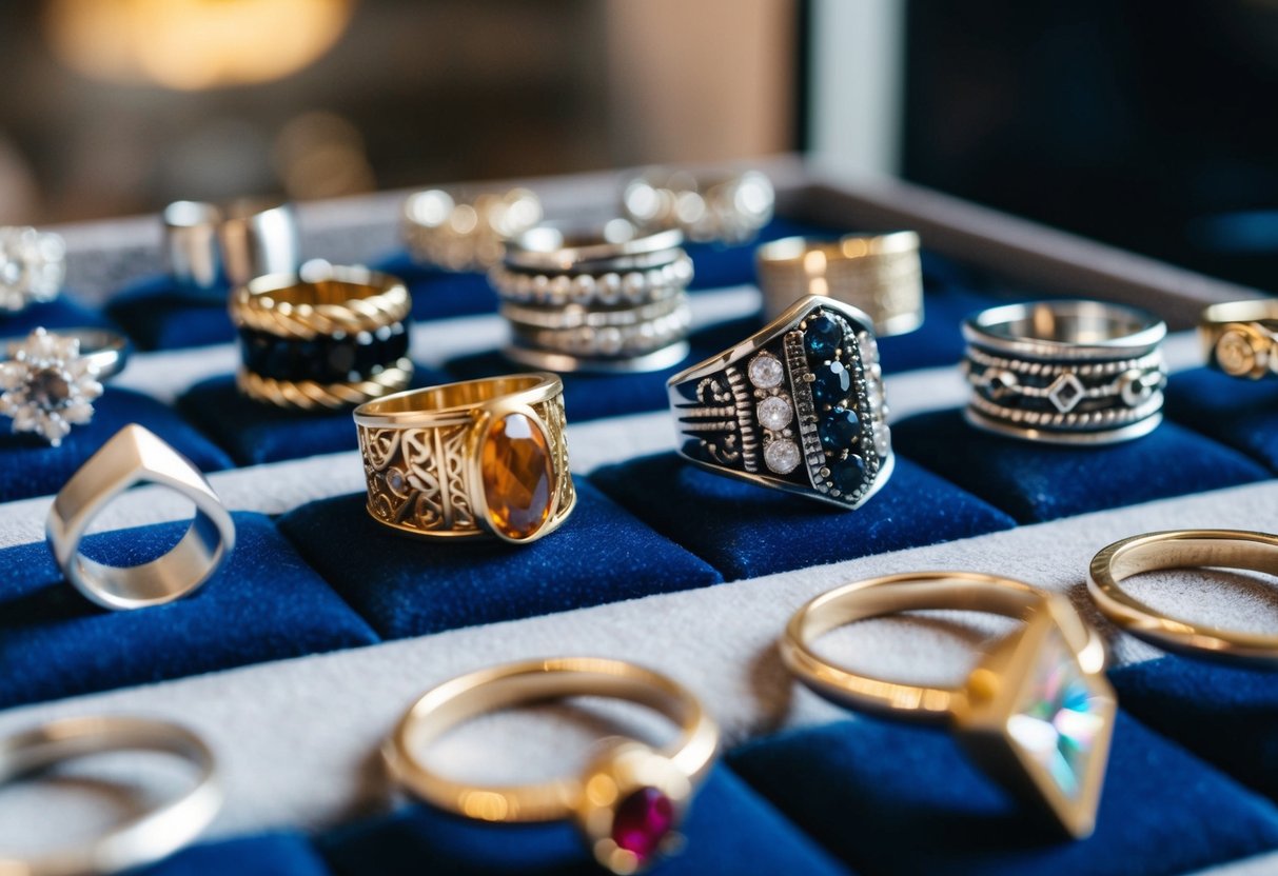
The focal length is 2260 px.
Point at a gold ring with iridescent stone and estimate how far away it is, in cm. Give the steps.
Location: (1000, 697)
Opposite edges: (816, 598), (1107, 745)
Size in pixels = √((1107 − 816)² + (745 − 598)²) = 326 px
Actual size ≈ 2.7 cm
Depth = focal length × actual size / size in pixels = 2260 × 2.7 / 326 = 18.7 cm
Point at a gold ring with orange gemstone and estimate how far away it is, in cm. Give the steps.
Location: (469, 459)
Opposite edges: (365, 459), (566, 459)
Size in pixels = 566 − 365 = 201 px
Actual size ≈ 2.0 cm
Depth = focal length × actual size / size in pixels = 2260 × 2.0 / 201 = 22.5 cm
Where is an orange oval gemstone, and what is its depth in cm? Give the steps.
Location: (516, 476)
Opposite edges: (514, 414), (519, 538)
Size in pixels = √((519 − 514)² + (538 − 414)²) = 124 px
Actual size ≈ 1.2 cm
Depth = focal length × actual size / size in pixels = 2260 × 1.2 / 124 = 21.9 cm
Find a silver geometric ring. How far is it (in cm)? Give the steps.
Location: (792, 407)
Opposite edges: (672, 407), (885, 405)
Size in pixels = √((885 − 672)² + (407 − 405)²) = 213 px
Actual size ≈ 2.2 cm
Depth = focal length × actual size / size in pixels = 2260 × 2.2 / 213 = 23.3 cm
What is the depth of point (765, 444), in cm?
23.3
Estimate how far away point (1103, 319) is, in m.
0.278
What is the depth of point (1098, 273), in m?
0.307
